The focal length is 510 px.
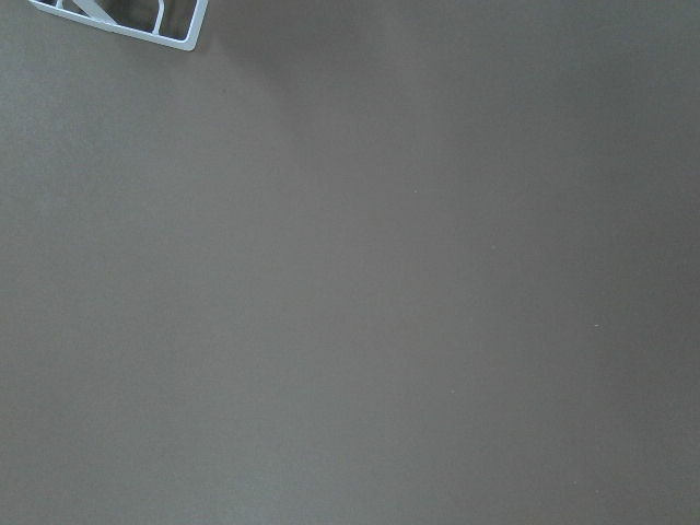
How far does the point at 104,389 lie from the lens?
384 millimetres

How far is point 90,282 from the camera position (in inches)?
15.22

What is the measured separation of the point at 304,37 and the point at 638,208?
27.4 cm

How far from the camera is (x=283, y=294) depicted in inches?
14.89

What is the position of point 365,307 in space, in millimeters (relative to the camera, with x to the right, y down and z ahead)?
(11, 31, 375)

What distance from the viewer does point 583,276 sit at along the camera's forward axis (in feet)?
1.202

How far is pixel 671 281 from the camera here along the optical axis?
1.191ft

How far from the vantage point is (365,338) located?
0.374 m

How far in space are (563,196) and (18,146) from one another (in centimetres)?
41.4

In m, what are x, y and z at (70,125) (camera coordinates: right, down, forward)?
(-0.215, -0.108, 0.390)

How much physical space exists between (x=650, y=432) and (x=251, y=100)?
0.378 meters

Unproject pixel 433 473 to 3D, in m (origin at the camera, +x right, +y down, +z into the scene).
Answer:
(0.060, 0.151, 0.370)

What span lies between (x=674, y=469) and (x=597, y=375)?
86 millimetres

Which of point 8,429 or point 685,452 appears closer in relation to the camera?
point 685,452

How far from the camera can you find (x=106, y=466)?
15.08 inches

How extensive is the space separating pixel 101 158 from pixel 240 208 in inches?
4.51

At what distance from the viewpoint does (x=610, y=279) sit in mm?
365

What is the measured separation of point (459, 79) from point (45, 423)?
405mm

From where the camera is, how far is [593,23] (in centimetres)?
36.9
